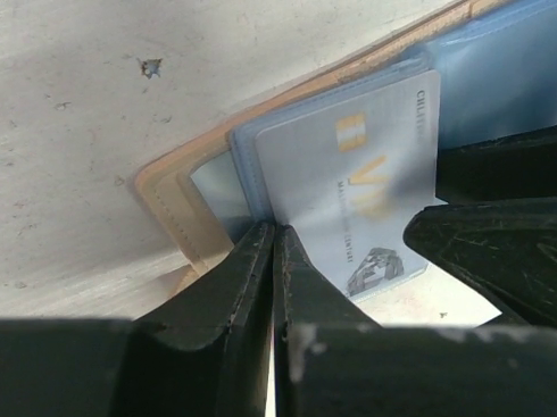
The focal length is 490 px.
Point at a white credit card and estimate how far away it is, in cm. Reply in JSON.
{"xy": [348, 158], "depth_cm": 14.4}
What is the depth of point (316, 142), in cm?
13.6
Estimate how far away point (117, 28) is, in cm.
10.0
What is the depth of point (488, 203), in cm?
13.6
